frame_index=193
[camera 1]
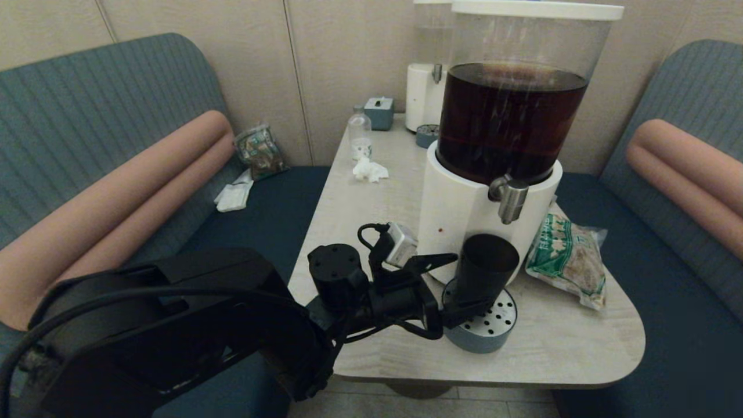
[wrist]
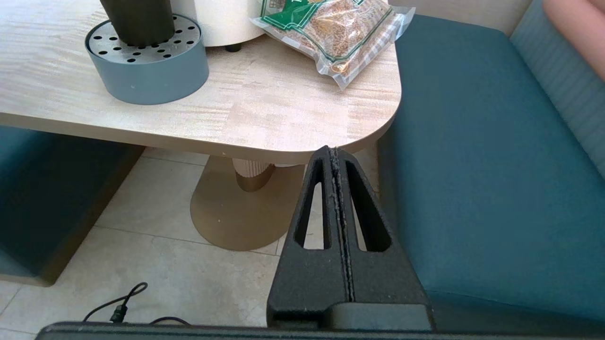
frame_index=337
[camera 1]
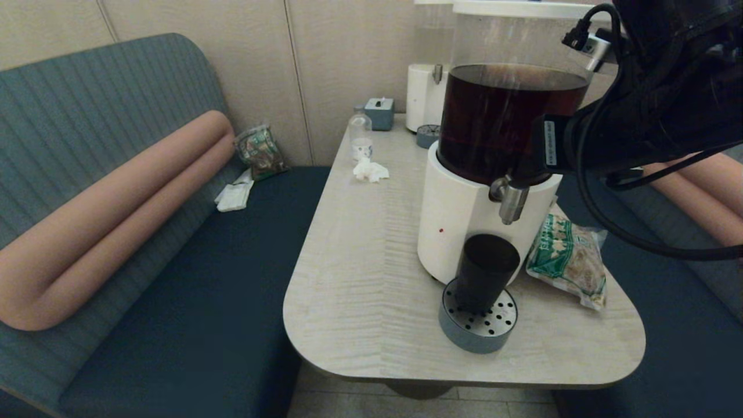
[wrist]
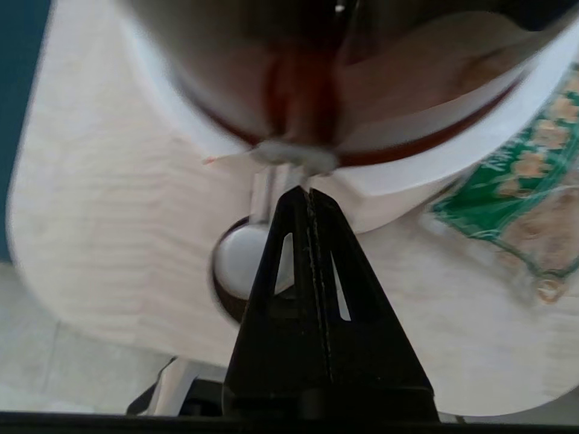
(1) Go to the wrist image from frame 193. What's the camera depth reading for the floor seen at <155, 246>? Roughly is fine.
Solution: 0.93m.
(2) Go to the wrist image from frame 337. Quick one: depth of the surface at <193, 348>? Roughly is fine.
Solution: 0.39m.
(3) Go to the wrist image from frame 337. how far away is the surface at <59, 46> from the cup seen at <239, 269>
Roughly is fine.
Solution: 0.47m.
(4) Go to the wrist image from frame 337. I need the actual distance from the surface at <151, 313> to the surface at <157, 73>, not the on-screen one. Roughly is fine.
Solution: 0.30m.
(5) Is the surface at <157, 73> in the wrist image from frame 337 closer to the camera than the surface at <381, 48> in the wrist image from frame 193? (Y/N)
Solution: Y.
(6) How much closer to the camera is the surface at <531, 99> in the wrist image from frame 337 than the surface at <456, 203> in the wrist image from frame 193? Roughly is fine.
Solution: 0.48m.
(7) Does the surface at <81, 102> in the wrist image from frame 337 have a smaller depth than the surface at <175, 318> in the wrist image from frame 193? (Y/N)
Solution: Y.
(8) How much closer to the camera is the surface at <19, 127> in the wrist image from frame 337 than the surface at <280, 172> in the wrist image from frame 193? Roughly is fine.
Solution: 0.39m.
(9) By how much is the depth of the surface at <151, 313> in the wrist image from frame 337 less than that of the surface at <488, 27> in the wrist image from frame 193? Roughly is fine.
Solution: 0.89m.
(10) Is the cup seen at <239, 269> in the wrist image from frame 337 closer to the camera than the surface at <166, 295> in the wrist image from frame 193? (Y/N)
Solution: Y.
